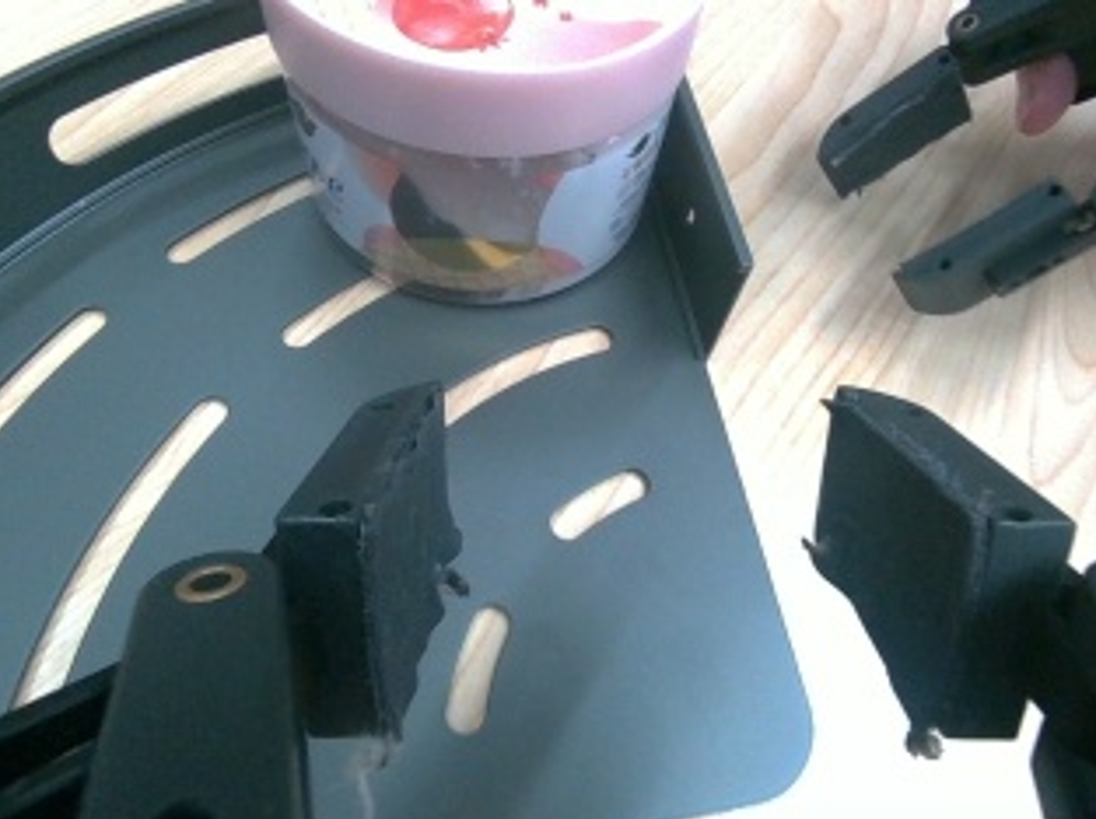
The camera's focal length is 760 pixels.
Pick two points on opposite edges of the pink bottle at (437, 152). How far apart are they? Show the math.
Actual size ≈ 7.9 cm
Endpoints: (309, 152), (656, 152)
Apparent size = 656 - 309 = 347 px
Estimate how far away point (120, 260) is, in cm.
19.0
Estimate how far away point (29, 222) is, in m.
0.185
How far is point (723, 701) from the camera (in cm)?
15.6
